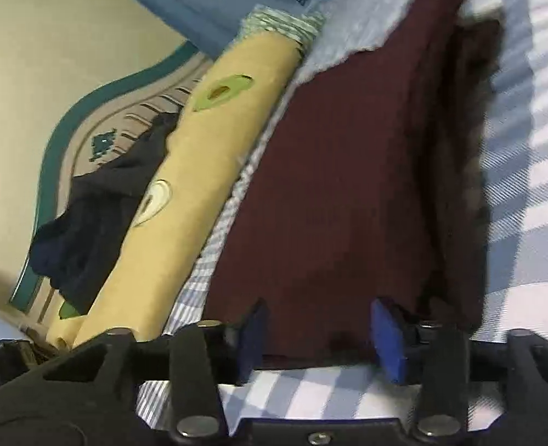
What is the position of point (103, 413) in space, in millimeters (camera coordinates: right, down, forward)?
(-29, 31, 59)

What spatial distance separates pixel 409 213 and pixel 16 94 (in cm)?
171.5

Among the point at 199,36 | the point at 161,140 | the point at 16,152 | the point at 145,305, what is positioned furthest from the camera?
the point at 199,36

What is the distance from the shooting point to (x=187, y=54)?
1744 mm

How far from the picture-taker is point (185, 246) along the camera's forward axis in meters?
0.73

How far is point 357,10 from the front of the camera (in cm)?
78.8

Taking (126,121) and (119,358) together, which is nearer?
(119,358)

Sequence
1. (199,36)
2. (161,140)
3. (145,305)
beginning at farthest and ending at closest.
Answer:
1. (199,36)
2. (161,140)
3. (145,305)

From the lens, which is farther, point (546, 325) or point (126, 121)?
point (126, 121)

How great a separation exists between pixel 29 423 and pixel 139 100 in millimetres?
1715

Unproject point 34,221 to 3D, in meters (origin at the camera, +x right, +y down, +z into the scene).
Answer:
(-0.883, 0.002, 1.321)

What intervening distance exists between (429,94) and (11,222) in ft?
4.97

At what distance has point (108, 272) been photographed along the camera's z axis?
85.8 centimetres

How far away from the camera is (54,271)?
85.3 centimetres

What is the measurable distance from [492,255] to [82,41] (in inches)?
72.73

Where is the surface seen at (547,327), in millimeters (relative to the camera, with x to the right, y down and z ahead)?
(98, 39, 122)

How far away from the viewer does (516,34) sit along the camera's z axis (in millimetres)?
234

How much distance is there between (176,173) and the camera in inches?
31.31

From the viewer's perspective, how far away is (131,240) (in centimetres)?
78.9

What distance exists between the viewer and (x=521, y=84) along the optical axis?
0.674 feet

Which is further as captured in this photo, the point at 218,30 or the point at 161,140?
the point at 218,30

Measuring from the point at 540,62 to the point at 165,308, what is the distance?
64.7 centimetres

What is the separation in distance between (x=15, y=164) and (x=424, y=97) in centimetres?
156.2
